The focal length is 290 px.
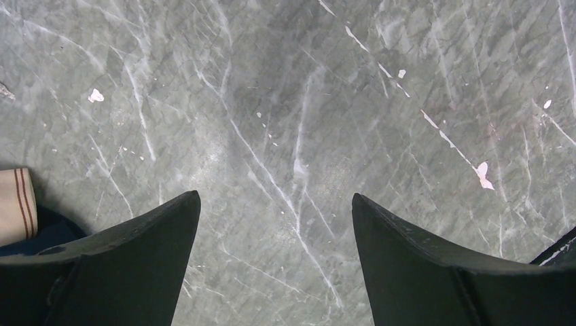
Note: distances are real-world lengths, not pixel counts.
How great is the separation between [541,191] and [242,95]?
30.9 cm

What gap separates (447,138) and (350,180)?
0.10 m

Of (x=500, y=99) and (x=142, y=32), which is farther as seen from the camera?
(x=500, y=99)

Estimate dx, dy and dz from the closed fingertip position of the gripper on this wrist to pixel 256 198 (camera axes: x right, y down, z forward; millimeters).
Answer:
(-23, 14, 128)

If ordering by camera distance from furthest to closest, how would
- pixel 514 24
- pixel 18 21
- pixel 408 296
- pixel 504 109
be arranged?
1. pixel 504 109
2. pixel 514 24
3. pixel 18 21
4. pixel 408 296

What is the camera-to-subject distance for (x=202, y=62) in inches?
9.46

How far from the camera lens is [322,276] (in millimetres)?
306

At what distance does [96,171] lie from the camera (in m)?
0.26

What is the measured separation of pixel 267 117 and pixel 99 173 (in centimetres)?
15.9

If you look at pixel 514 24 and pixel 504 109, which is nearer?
pixel 514 24

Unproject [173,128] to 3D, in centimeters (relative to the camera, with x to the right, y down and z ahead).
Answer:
(-9.9, -3.2, 25.4)

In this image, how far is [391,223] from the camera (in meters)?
0.10

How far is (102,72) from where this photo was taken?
0.781ft

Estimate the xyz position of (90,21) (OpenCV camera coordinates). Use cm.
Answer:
(-15.4, -11.2, 22.7)

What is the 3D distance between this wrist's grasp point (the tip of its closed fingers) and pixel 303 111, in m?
0.13

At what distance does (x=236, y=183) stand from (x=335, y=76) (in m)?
0.13

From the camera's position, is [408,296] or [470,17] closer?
[408,296]

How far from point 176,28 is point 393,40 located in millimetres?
178

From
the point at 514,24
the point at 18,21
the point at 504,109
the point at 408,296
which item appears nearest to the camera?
the point at 408,296

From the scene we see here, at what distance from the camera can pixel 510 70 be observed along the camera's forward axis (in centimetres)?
25.6

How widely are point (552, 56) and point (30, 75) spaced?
17.39 inches

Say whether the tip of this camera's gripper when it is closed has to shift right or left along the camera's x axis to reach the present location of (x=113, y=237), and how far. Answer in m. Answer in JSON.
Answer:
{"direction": "left", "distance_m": 0.045}

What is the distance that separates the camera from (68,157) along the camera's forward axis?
0.26 m

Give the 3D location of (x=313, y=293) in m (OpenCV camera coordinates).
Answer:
(0.028, 0.137, 0.311)

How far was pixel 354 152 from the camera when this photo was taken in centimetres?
26.9

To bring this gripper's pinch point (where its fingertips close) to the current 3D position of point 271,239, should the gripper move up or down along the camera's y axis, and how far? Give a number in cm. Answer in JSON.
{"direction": "down", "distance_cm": 5.6}

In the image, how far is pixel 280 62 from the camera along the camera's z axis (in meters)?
0.24
